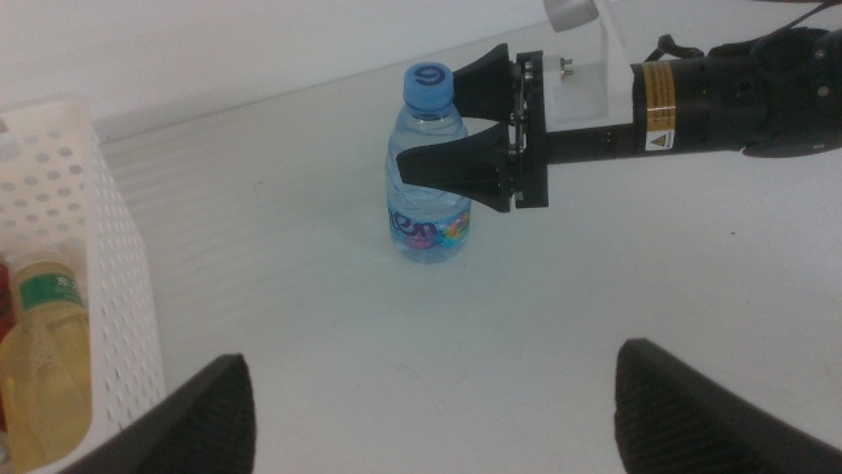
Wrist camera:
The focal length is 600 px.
* **the tea bottle at (46, 362) horizontal offset from tool tip (centimeters; count right as positive):** -22.2
